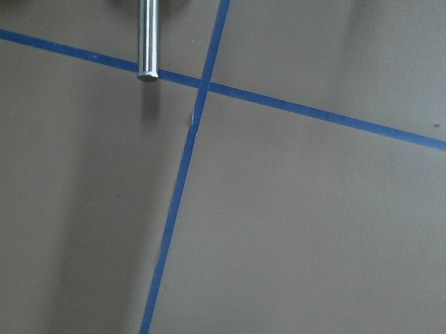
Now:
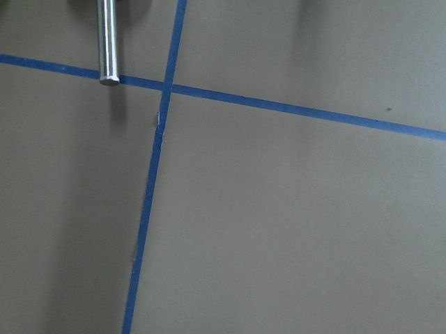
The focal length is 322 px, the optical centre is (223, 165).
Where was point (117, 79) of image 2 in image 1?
[156, 75]
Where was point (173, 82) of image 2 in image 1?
[211, 80]
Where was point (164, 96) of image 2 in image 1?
[200, 94]
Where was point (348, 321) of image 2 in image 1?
out of view
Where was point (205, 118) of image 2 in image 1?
[242, 121]
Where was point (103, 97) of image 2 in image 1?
[135, 90]
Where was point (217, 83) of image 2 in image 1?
[257, 85]
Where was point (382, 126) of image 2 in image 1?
[428, 143]
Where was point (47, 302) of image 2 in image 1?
[64, 300]
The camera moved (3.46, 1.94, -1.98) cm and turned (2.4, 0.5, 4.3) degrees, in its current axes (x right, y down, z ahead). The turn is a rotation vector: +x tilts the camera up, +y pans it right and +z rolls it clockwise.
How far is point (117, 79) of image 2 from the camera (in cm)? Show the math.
In image 1: (156, 75)
Lens distortion: small
Corrected for the turn = (156, 75) rotated by (-2.4, -0.5, -4.3) degrees = (148, 95)
Disparity in x = 148 - 117 = 31 px
Pixels from centre = 148 - 223 = -75 px
Depth = (focal length * move right - pixels from centre * move ahead) / disparity = (322 * 3.46 - (-75) * (-1.98)) / 31 = (1114.12 - 148.5) / 31 = 965.62 / 31 = 31.1 cm
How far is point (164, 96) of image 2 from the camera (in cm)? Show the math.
In image 1: (200, 94)
Lens distortion: small
Corrected for the turn = (200, 94) rotated by (-2.4, -0.5, -4.3) degrees = (193, 110)
Disparity in x = 193 - 164 = 29 px
Pixels from centre = 193 - 223 = -30 px
Depth = (focal length * move right - pixels from centre * move ahead) / disparity = (322 * 3.46 - (-30) * (-1.98)) / 29 = (1114.12 - 59.4) / 29 = 1054.72 / 29 = 36.4 cm
